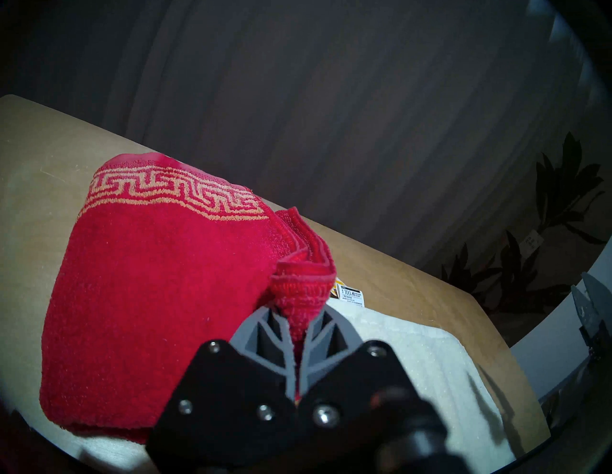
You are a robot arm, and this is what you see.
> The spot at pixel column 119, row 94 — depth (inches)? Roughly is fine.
27
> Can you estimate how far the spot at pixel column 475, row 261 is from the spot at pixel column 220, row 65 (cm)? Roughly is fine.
158
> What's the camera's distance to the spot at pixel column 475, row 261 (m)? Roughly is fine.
1.26
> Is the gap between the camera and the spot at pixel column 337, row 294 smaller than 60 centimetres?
Yes
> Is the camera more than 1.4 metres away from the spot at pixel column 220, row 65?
No
